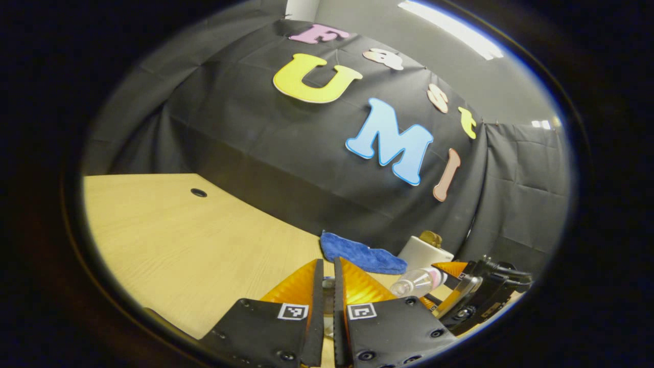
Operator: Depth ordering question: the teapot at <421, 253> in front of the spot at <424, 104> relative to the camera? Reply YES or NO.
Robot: YES
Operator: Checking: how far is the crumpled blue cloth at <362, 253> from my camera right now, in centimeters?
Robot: 53.7 centimetres
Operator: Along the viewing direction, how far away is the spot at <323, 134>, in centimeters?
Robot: 60.2 centimetres
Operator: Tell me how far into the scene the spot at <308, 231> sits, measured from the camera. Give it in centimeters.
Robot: 60.9 centimetres
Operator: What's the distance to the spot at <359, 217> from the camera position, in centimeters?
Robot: 63.1 centimetres
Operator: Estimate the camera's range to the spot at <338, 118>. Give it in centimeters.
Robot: 60.8 centimetres
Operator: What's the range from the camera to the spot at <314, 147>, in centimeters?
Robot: 59.9 centimetres
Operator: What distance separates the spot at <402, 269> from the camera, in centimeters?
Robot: 50.3 centimetres
